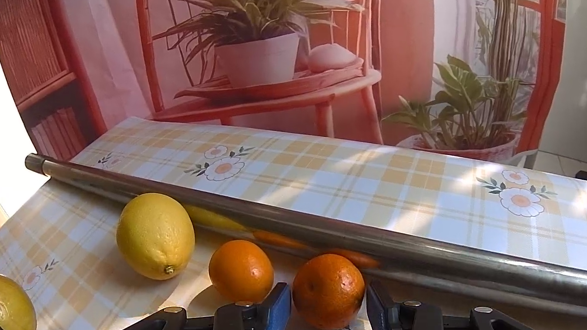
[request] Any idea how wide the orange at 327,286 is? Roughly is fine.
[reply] Approximately 37 millimetres.
